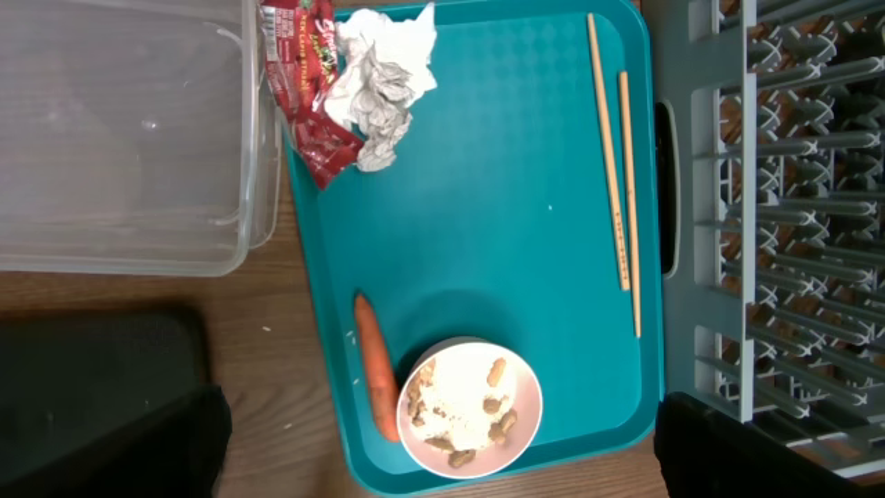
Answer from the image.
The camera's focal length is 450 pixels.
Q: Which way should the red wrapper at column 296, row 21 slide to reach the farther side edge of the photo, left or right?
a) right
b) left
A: a
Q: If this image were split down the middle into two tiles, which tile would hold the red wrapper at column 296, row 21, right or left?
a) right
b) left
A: b
